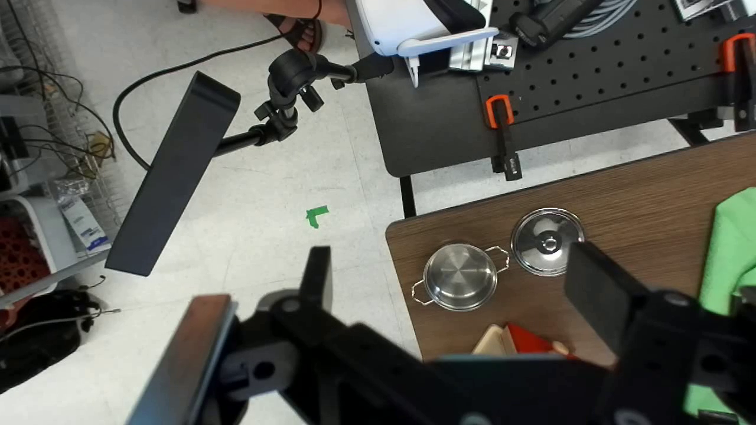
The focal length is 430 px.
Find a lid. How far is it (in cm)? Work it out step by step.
Location: (550, 228)
Edges: (527, 270), (564, 209)
Apparent span = sqrt((564 - 527)**2 + (270 - 209)**2) = 71 px
Actual span ~ 9.8 cm
Depth = focal length * actual span / apparent span = 430 * 9.8 / 71 = 59.4 cm
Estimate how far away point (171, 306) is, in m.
1.61
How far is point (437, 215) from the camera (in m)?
0.62
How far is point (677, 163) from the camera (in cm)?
55.1
